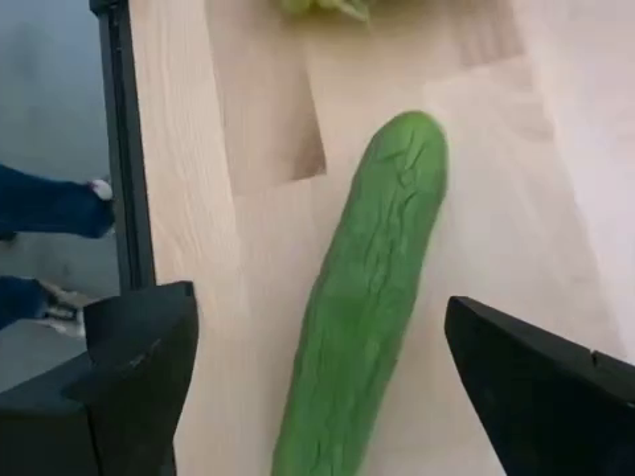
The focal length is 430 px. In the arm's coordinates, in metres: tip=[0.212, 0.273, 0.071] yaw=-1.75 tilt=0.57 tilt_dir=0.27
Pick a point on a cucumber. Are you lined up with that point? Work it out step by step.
Cucumber: pixel (364, 291)
Spot straight below the gripper: (342, 310)
Offset right in the image ≈ 0.008 m
Offset up in the image ≈ 0.007 m
Image right, in the arm's axes = (cos(yaw), sin(yaw)) = (cos(-1.75), sin(-1.75)) = (-0.178, -0.984)
Image up, in the arm's axes = (-sin(yaw), cos(yaw)) = (0.984, -0.178)
Move = offset right * image right + offset up * image up = 0.008 * (-0.178, -0.984) + 0.007 * (0.984, -0.178) = (0.005, -0.009) m
Target = tip + move = (0.212, 0.273) + (0.005, -0.009) = (0.217, 0.264) m
Distance to move = sqrt(0.005^2 + (-0.009)^2) = 0.010 m
Lined up (within 0.02 m)? 0.010 < 0.02, so yes
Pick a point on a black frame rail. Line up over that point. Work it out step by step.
Black frame rail: pixel (121, 132)
Spot straight below the gripper: (342, 310)
Offset right in the image ≈ -0.122 m
Offset up in the image ≈ 0.093 m
Image right, in the arm's axes = (cos(yaw), sin(yaw)) = (cos(-1.75), sin(-1.75)) = (-0.178, -0.984)
Image up, in the arm's axes = (-sin(yaw), cos(yaw)) = (0.984, -0.178)
Move = offset right * image right + offset up * image up = -0.122 * (-0.178, -0.984) + 0.093 * (0.984, -0.178) = (0.113, 0.103) m
Target = tip + move = (0.212, 0.273) + (0.113, 0.103) = (0.325, 0.376) m
Distance to move = sqrt(0.113^2 + 0.103^2) = 0.153 m
Lined up already (within 0.02 m)? 0.153 >= 0.02, so no
